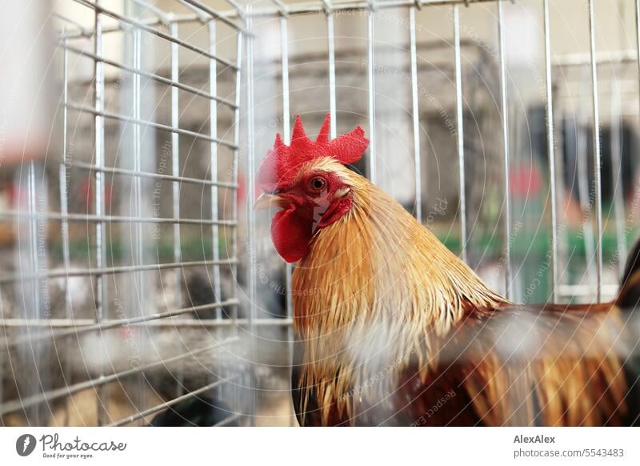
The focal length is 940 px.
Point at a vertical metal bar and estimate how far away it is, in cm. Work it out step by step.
Pixel: (250, 194)
Edge pixels: (250, 6), (253, 422)
Size in pixels = sqrt((253 - 250)^2 + (422 - 6)^2) = 416 px
Actual size ≈ 34.6 cm
Distance from the camera = focal length * actual size / size in pixels = 940 * 34.6 / 416 = 78.2 cm
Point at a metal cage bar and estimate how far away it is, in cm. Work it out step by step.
Pixel: (415, 115)
Edge pixels: (410, 6), (418, 221)
Size in pixels = sqrt((418 - 410)^2 + (221 - 6)^2) = 215 px
Actual size ≈ 17.2 cm
Distance from the camera = focal length * actual size / size in pixels = 940 * 17.2 / 215 = 75.2 cm
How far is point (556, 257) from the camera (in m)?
0.734
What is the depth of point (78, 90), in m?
0.771
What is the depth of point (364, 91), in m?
0.758
